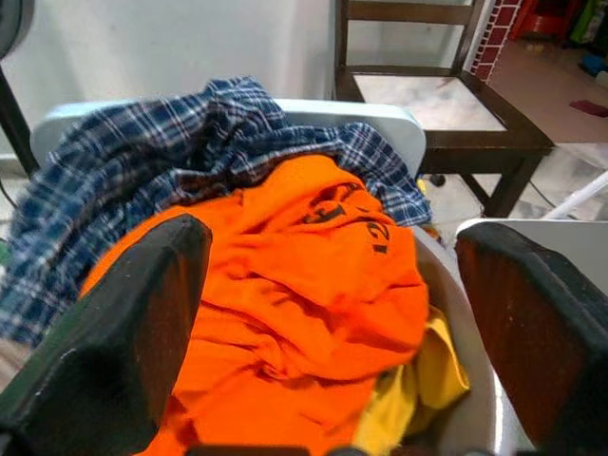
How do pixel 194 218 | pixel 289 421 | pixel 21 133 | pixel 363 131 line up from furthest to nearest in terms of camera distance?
pixel 21 133, pixel 363 131, pixel 289 421, pixel 194 218

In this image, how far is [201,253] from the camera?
0.314 feet

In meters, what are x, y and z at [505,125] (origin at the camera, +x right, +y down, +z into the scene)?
(0.428, -0.206, 0.817)

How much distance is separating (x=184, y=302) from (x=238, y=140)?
8.98 inches

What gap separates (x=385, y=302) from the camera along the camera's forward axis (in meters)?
0.269

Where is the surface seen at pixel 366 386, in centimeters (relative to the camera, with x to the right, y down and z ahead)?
(3.9, 10.7, 24.8)

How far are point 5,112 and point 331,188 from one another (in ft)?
2.219

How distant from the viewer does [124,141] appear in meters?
0.246

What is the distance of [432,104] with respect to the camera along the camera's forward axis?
2.839 feet

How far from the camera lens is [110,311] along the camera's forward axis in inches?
2.36

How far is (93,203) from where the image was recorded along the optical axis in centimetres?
23.1

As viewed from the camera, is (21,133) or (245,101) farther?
(21,133)

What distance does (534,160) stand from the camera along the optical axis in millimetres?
786

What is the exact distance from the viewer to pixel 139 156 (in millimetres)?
254

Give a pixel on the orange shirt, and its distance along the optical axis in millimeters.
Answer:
(304, 313), 214 millimeters

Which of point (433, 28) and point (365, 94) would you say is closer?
point (365, 94)

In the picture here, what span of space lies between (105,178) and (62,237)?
0.043m

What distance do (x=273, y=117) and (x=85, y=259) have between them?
0.182 m
